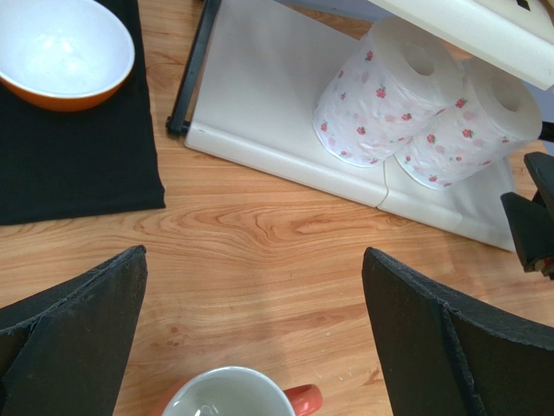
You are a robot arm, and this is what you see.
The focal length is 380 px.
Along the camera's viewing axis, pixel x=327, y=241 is 16.2 in out.
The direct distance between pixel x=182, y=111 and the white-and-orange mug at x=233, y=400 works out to 10.0 in.
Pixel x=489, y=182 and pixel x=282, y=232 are 12.7 in apart.
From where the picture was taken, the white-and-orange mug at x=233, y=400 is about 10.4 in away.
